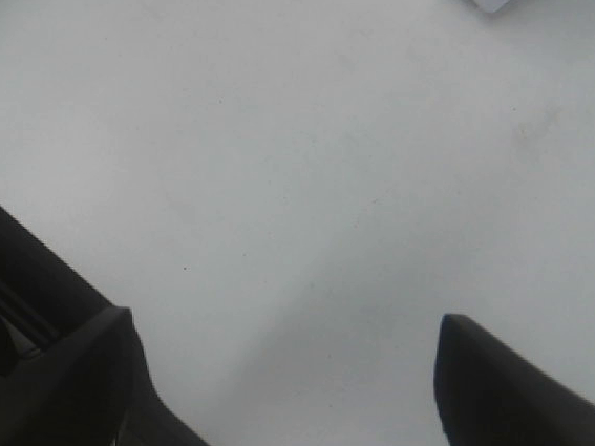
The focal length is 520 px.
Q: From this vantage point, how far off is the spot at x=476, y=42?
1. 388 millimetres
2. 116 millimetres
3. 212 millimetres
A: 1. 388 millimetres
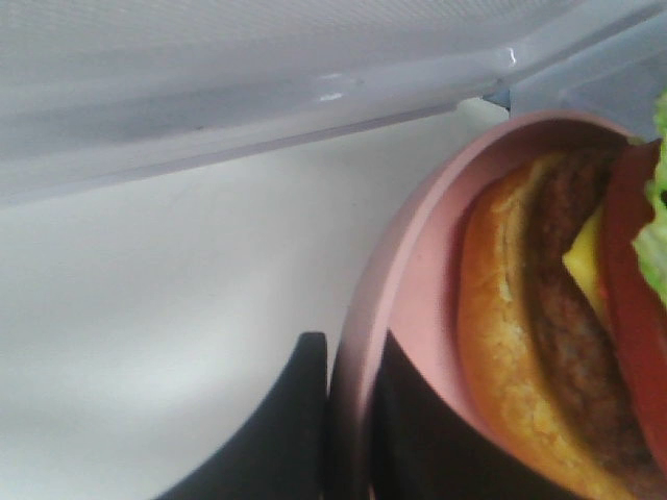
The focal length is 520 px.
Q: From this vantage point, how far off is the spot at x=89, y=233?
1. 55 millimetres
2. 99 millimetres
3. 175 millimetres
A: 3. 175 millimetres
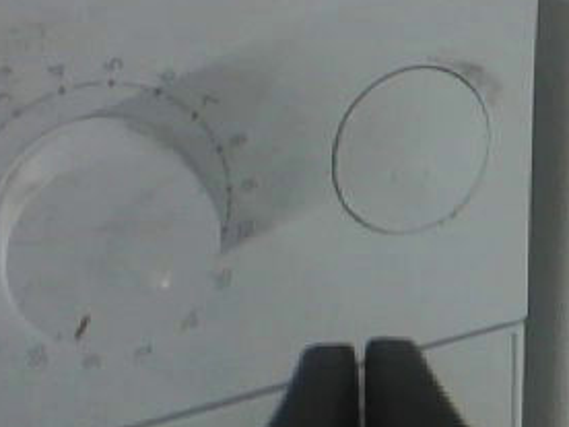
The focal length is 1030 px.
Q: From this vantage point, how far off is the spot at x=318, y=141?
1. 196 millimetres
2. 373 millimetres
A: 1. 196 millimetres
